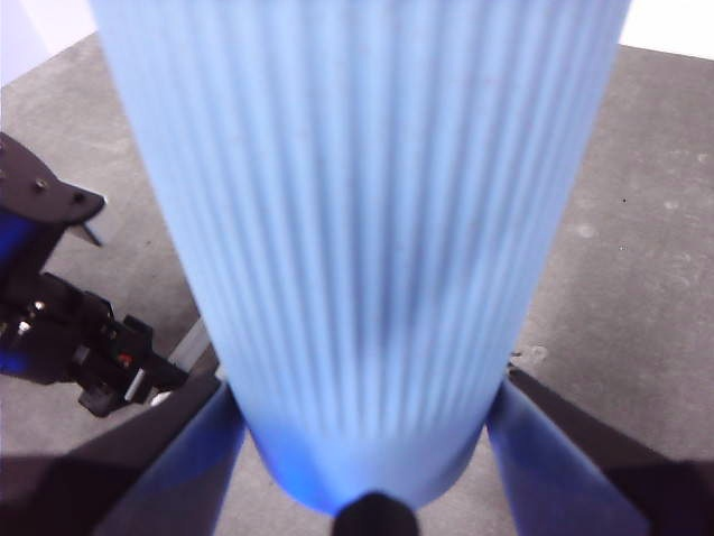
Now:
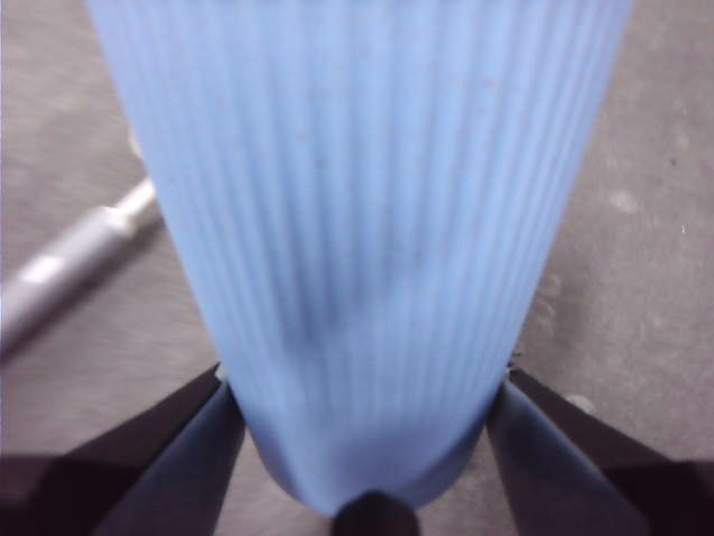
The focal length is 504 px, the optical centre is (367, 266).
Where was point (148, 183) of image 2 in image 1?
hidden
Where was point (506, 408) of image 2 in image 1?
on the gripper
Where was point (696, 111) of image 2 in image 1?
[650, 160]
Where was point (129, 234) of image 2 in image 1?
hidden
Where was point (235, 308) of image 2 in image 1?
moved
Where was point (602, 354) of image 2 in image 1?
[557, 325]
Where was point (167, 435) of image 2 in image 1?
on the gripper
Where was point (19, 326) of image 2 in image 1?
hidden
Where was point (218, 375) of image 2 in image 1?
on the gripper
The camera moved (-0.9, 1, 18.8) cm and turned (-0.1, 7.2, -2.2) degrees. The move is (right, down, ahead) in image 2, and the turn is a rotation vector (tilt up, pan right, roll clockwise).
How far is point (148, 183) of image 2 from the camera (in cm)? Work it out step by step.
Match in image 1: hidden, so can't triangulate
Depth by eye ≈ 26.5 cm
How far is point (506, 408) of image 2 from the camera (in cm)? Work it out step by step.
Match in image 1: it moves with the camera, so can't triangulate
Depth by eye ≈ 11.1 cm
